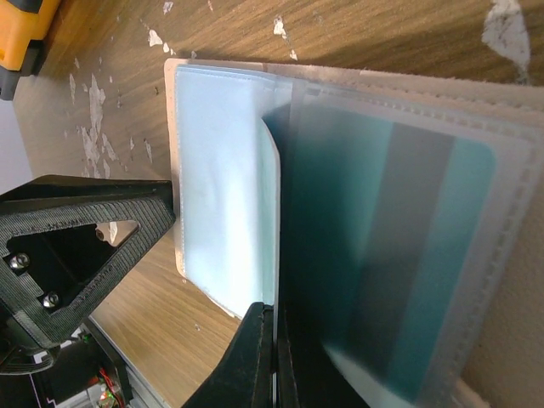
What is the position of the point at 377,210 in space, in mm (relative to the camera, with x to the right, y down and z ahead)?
(25, 1, 79)

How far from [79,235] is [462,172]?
6.66 inches

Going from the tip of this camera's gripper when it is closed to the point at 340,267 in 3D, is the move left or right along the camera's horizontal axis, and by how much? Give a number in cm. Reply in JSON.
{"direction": "right", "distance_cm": 1.8}

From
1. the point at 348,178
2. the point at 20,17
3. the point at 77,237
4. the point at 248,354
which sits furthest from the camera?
the point at 20,17

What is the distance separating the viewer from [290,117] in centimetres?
9.5

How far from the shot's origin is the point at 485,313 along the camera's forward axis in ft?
0.224

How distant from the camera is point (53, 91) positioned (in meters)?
0.323

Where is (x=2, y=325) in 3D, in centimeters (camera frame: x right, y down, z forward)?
(-11.4, 5.1, 13.9)

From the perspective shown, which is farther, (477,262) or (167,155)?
(167,155)

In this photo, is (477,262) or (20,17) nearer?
(477,262)

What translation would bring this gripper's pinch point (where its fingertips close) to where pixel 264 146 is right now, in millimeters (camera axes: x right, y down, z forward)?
(-3, -51, 6)

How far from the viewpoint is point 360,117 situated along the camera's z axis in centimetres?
7.9

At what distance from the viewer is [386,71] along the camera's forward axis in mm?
76

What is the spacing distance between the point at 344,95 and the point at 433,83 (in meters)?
0.021

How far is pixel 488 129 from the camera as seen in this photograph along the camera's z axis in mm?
61

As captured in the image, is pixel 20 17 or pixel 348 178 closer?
pixel 348 178

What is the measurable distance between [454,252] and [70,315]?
0.498 ft

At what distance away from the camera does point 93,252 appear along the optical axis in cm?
16.9

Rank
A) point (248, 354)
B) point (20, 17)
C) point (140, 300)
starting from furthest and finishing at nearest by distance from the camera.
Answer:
point (140, 300)
point (20, 17)
point (248, 354)

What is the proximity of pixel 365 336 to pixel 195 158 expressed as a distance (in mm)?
92

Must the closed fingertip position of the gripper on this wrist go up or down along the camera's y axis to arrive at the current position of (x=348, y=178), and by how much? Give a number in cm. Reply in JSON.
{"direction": "up", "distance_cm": 4.0}

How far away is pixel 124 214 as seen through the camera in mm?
144

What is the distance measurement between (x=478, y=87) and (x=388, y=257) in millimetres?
41

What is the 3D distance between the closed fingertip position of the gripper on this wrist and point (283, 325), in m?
0.019

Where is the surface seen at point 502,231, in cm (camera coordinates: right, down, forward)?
(4.3, 0.5, 6.2)

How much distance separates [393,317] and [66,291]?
14.1 centimetres

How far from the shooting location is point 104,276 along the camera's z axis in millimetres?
146
